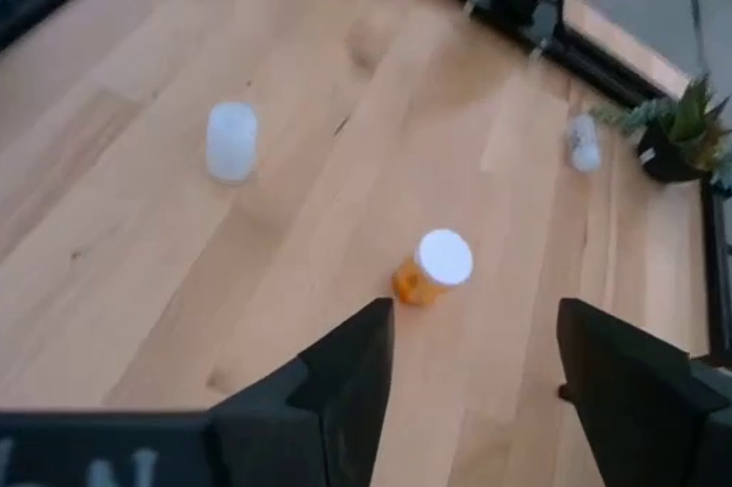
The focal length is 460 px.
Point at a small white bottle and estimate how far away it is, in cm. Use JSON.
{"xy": [231, 134], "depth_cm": 31.6}
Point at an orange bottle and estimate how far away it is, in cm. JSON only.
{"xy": [435, 269], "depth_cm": 33.5}
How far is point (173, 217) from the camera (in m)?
0.334
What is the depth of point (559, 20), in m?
0.617
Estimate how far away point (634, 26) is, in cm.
280.0
